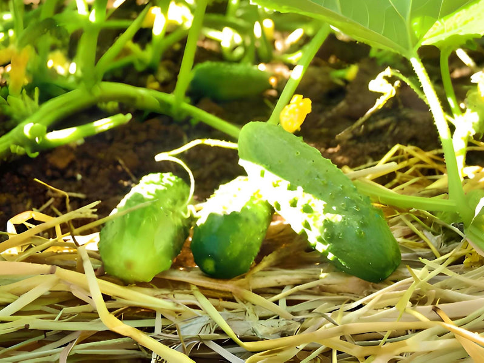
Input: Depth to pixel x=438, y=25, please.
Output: I'd say 0.359 metres.
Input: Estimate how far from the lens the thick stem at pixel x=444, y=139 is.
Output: The thick stem at pixel x=444, y=139 sits about 0.350 metres away.
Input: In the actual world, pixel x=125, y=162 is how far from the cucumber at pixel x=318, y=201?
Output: About 0.172 metres apart.
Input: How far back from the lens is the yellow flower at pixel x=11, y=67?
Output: Approximately 0.412 metres.
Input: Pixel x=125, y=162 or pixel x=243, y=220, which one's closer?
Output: It's pixel x=243, y=220.
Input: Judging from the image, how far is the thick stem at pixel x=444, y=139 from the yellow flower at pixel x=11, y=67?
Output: Roughly 0.260 metres.
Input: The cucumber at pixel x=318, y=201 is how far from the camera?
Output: Maybe 0.353 metres.
